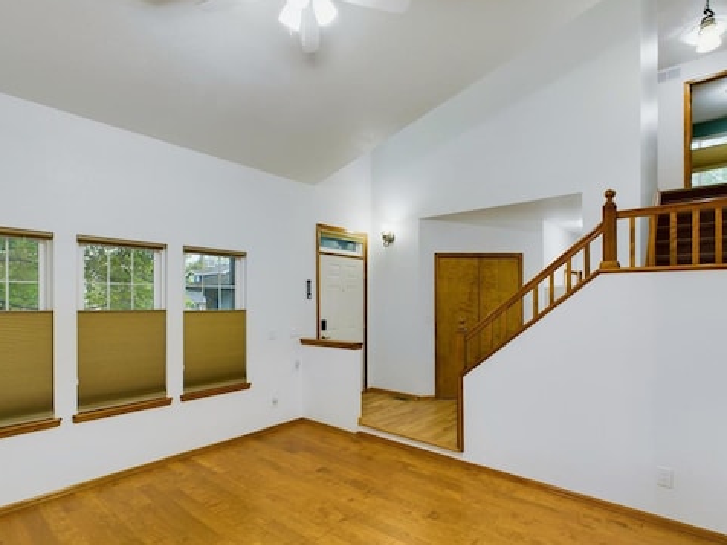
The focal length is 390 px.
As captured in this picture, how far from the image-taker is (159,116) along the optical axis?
3.38m

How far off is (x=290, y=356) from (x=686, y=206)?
3.91 metres

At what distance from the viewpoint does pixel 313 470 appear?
333 cm

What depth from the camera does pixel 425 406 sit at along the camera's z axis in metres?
4.93

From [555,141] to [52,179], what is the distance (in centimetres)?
461

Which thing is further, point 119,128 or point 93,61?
point 119,128

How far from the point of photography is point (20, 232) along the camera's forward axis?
2841 millimetres

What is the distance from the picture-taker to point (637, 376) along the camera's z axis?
105 inches

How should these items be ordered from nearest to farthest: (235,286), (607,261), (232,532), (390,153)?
1. (232,532)
2. (607,261)
3. (235,286)
4. (390,153)

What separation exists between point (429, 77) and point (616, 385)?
277 cm

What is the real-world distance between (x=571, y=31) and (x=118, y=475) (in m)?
6.11

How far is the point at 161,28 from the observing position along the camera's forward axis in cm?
262

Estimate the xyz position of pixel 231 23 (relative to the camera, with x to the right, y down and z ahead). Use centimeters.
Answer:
(-84, -156, 264)

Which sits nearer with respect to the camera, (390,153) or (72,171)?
(72,171)

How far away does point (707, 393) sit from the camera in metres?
2.44

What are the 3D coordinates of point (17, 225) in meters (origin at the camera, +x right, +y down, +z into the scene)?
(-2.45, -0.32, 2.83)

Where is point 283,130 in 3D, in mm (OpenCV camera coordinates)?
(-758, -1312, 3831)

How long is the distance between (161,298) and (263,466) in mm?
1800

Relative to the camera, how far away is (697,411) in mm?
2466

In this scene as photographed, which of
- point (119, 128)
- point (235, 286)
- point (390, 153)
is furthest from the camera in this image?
point (390, 153)

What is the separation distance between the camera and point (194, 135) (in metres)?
3.69

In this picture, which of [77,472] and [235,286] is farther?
[235,286]

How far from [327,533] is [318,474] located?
88cm
